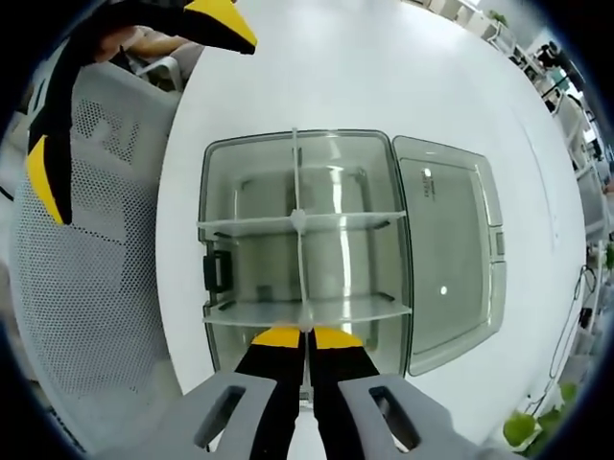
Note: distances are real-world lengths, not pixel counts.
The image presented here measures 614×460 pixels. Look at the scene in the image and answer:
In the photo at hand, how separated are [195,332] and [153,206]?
137 millimetres

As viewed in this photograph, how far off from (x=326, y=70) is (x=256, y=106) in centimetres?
9.1

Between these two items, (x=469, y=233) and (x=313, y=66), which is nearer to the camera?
(x=469, y=233)

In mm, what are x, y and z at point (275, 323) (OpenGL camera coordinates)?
(-16, -45, -95)

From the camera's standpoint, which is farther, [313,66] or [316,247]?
[313,66]

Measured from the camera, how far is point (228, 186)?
145 mm

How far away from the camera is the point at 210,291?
103 millimetres

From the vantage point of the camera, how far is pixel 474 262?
0.390ft

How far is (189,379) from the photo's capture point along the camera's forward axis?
0.434 feet

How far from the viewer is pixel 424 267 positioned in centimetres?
11.9

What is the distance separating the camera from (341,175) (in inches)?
5.96

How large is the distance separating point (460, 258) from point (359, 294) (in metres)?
0.084

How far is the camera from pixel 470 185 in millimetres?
125

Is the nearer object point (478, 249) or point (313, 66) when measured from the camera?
point (478, 249)

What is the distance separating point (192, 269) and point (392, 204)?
0.159 meters

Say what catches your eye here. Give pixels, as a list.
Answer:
- mesh chair (97, 241)

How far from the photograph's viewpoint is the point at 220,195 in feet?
0.422

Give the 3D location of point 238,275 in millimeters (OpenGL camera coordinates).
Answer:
(-52, -31, -144)
